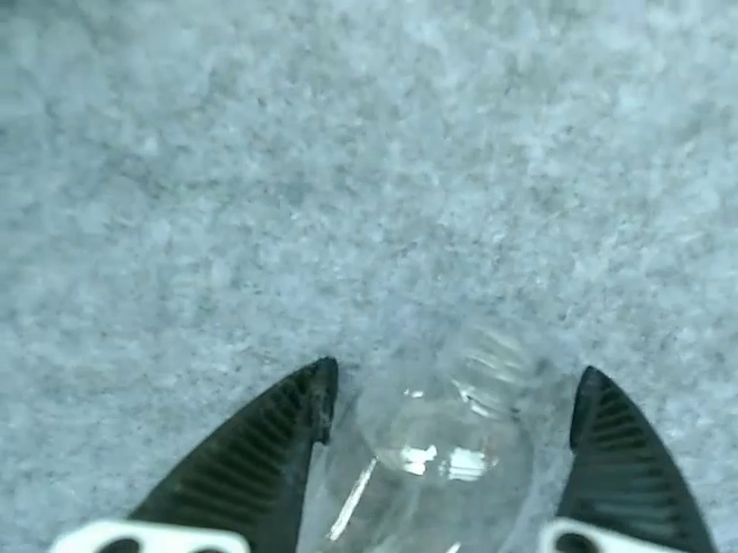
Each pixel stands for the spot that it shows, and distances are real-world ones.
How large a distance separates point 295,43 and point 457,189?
4.1 centimetres

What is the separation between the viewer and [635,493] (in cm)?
8.2

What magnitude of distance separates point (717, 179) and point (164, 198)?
113mm

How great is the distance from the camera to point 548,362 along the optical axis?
0.397 ft

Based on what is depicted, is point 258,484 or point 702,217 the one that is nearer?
point 258,484

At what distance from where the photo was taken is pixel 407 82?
0.099m

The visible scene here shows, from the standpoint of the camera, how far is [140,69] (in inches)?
3.83

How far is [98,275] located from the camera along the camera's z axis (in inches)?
4.39

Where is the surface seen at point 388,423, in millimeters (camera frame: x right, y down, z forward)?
(1, 34, 120)

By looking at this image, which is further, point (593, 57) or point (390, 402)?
point (390, 402)

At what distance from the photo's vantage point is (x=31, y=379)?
0.395ft

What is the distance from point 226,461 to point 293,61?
0.073 metres

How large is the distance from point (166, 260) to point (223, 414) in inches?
1.57

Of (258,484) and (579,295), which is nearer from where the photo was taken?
(258,484)

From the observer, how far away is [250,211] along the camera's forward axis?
107mm

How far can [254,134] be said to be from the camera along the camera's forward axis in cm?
10.2

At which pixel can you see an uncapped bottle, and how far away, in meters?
[443,449], 0.121 meters

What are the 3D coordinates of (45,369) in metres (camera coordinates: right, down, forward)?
(-0.077, 0.021, 0.119)
